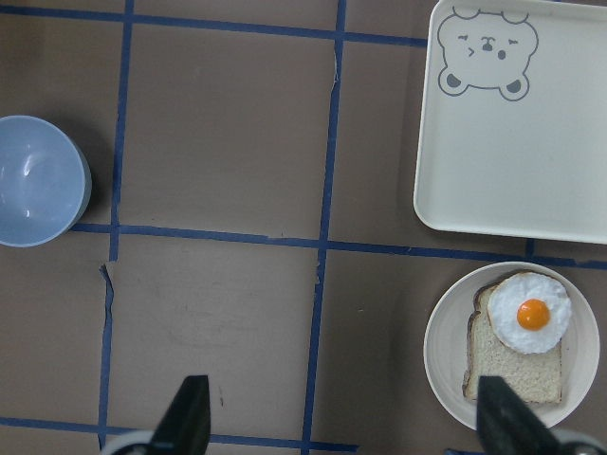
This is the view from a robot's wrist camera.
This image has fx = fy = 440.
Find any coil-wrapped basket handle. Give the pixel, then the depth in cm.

I can't tell, because I don't see any coil-wrapped basket handle.

What is the direct line distance between pixel (316, 197) and pixel (469, 324)? Tell me briefly.

It comes to 22.8 centimetres.

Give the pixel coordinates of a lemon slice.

I'd need a view that shows the lemon slice, and this one doesn't.

pixel (266, 250) further than 40 centimetres from cam
Yes or no?

Yes.

